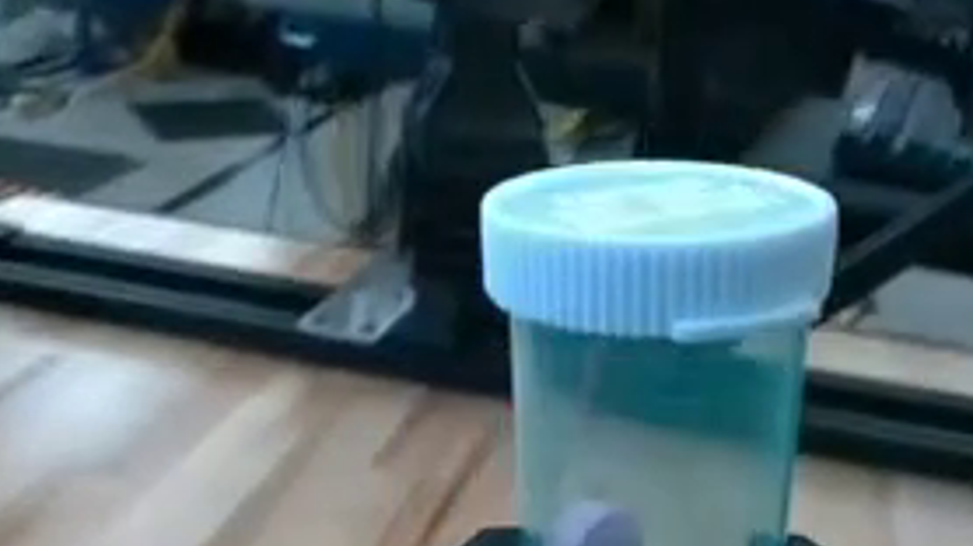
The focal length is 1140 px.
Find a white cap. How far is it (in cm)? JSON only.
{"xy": [645, 250], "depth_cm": 7.8}
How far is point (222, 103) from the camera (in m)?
3.924
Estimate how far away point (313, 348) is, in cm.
66.9
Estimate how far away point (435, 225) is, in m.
0.613
